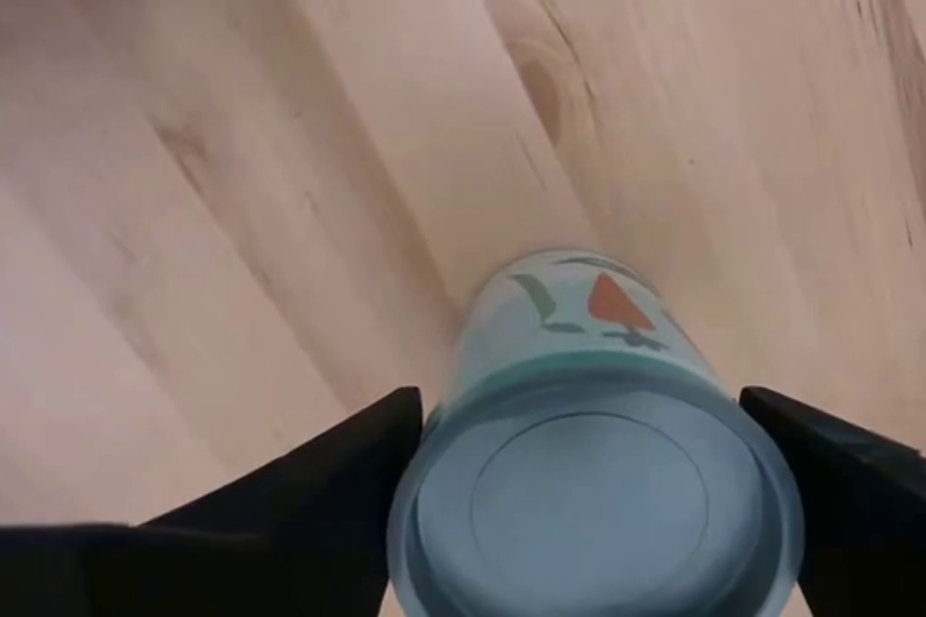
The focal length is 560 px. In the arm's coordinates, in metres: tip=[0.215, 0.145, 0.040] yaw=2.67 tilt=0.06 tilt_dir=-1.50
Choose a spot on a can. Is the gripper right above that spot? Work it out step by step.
Can: pixel (595, 499)
Where the gripper would land: (589, 407)
Error right in the picture ≈ 0.000 m
Error up in the picture ≈ -0.004 m
Picture right, in the arm's axes = (cos(yaw), sin(yaw)) = (cos(2.67), sin(2.67)) = (-0.891, 0.454)
Picture up, in the arm's axes = (-sin(yaw), cos(yaw)) = (-0.454, -0.891)
Move = error right · picture right + error up · picture up = 0.000 · (-0.891, 0.454) + (-0.004) · (-0.454, -0.891) = (0.002, 0.004) m
Goal = tip + move = (0.215, 0.145) + (0.002, 0.004) = (0.217, 0.149) m
Length of the move = √(0.002² + 0.004²) = 0.004 m
Lined up (within 0.02 m)? 0.004 < 0.02, so yes
